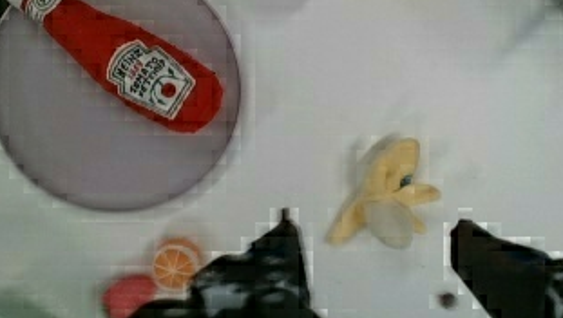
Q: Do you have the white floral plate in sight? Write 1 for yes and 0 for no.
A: 0
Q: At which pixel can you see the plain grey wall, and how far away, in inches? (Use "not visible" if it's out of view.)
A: not visible
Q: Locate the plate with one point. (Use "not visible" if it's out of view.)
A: (60, 158)
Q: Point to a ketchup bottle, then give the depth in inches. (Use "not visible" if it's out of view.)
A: (120, 76), 21 in
